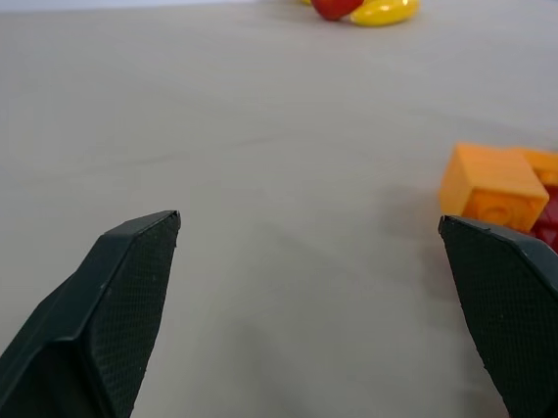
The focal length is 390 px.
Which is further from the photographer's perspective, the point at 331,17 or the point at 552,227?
the point at 331,17

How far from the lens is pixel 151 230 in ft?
0.27

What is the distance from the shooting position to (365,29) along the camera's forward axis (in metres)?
0.48

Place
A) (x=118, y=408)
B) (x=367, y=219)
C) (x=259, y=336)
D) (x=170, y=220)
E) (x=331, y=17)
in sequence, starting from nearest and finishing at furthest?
(x=118, y=408)
(x=170, y=220)
(x=259, y=336)
(x=367, y=219)
(x=331, y=17)

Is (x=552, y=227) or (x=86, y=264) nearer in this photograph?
(x=86, y=264)

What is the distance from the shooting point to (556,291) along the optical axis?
63 mm

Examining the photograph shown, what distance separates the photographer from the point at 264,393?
117 mm

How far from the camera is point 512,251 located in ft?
0.23

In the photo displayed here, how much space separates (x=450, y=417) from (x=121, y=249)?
104mm

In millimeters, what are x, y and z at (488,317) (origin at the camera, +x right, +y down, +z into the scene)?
(45, 23, 81)

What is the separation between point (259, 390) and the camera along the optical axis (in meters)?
0.12

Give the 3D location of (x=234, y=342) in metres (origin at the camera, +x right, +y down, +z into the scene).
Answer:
(-0.015, 0.045, 0.129)

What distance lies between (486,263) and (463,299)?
1.9 cm

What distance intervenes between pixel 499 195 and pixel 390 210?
0.05m

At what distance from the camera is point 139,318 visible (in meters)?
0.08

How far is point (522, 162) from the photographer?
178 mm

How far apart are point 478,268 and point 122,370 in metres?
0.07

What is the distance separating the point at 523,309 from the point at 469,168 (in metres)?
0.12

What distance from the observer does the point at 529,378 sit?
68 millimetres

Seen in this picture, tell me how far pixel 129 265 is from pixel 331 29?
1.571ft

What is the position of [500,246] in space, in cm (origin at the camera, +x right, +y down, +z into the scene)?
(4.3, 0.7, 7.3)

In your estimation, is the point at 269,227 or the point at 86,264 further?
the point at 269,227

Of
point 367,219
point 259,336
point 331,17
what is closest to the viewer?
point 259,336
